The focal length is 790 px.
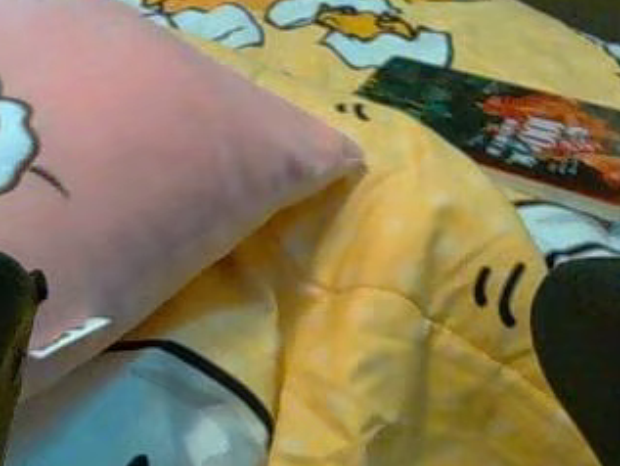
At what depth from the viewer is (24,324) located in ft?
0.319

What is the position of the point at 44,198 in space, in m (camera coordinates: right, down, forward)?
(-0.097, -0.012, 0.284)

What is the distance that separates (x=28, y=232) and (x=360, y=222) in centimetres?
17.8

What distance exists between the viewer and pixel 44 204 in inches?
11.15

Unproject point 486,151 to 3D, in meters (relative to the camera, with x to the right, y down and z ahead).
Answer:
(0.118, -0.054, 0.551)

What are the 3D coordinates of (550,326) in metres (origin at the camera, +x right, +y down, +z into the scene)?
(0.030, 0.012, 0.105)

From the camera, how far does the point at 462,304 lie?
386 millimetres

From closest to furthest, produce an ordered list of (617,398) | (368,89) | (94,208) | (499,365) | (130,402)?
(617,398), (94,208), (130,402), (499,365), (368,89)

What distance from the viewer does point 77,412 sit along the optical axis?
332 millimetres

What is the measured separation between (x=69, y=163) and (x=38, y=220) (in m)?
0.029

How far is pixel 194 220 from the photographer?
32.8 cm

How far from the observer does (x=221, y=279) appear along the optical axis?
1.328 ft

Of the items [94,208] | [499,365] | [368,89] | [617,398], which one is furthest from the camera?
[368,89]

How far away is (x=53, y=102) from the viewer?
1.030ft

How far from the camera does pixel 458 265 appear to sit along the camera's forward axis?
15.22 inches

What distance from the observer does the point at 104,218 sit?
295mm

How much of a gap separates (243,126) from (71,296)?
11.8 centimetres

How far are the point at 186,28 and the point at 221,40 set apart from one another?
0.053 m

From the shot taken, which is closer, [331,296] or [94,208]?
[94,208]

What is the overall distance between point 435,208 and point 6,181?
8.02 inches

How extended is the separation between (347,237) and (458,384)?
0.087 metres

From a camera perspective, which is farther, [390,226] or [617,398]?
[390,226]

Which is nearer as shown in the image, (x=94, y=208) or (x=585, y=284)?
(x=585, y=284)
